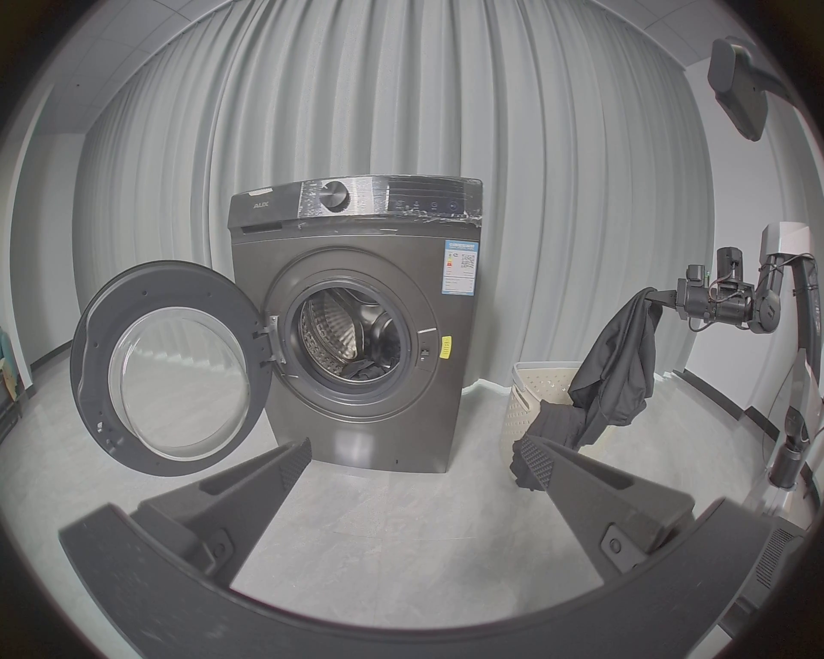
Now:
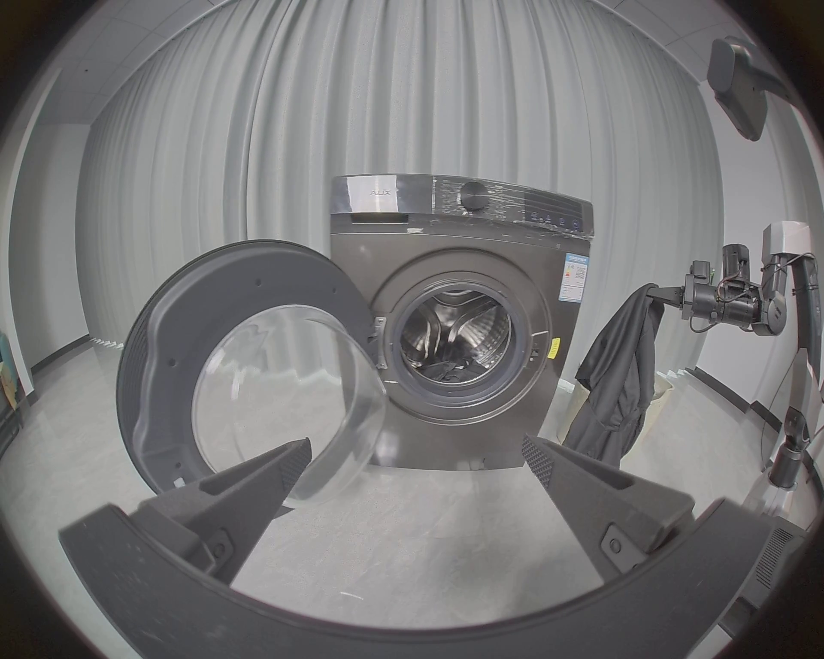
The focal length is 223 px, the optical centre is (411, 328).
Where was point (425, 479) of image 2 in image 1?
[342, 474]
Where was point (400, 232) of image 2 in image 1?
[278, 238]
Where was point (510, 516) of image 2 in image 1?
[417, 523]
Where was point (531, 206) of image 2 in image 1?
[397, 195]
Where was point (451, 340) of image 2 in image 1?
[376, 337]
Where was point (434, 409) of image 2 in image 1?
[334, 405]
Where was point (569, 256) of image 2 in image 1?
[450, 243]
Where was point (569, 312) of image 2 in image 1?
[458, 306]
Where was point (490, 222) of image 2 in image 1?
[352, 218]
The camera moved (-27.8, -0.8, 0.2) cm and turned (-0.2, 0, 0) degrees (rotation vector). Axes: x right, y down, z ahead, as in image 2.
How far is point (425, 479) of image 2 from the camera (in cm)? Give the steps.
Match in image 1: (342, 474)
Lens distortion: too large to triangulate
Depth by eye ~ 65.2 cm
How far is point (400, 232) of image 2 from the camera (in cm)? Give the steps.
Match in image 1: (278, 238)
Lens distortion: too large to triangulate
Depth by eye ~ 43.4 cm
